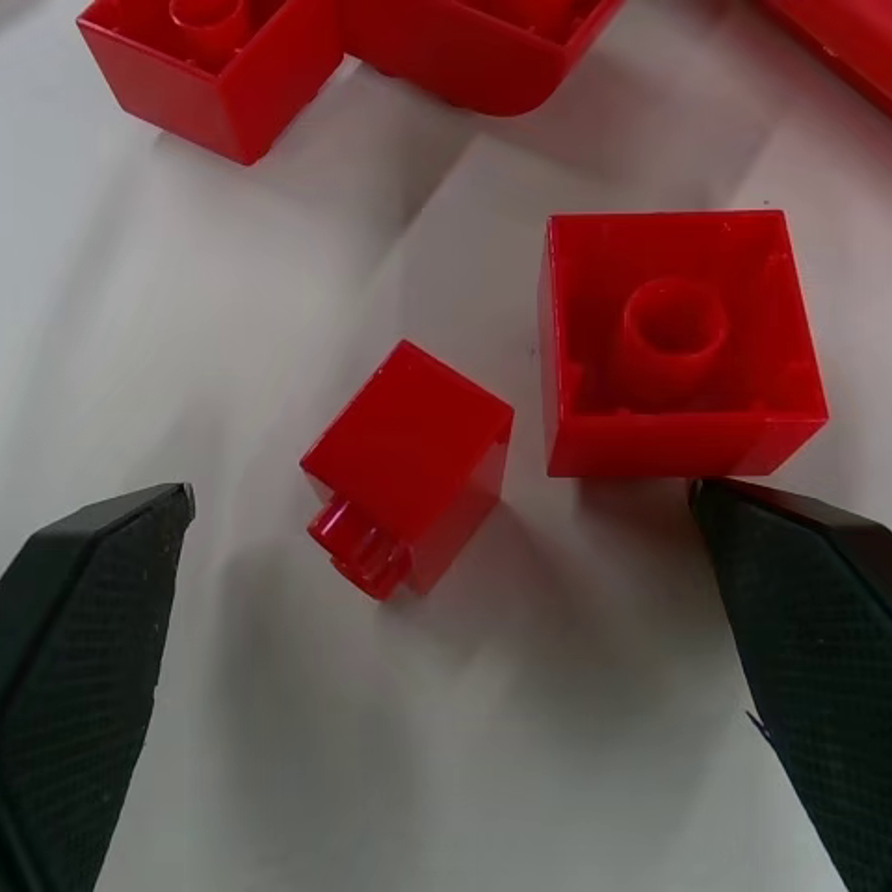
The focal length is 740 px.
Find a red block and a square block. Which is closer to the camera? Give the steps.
Red block: pixel (407, 469), depth ≈ 9.0 cm
Square block: pixel (218, 73), depth ≈ 11.9 cm
Depths: 9.0 < 11.9
Answer: red block
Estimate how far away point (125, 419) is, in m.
0.122
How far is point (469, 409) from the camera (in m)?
0.091
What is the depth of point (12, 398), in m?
0.126
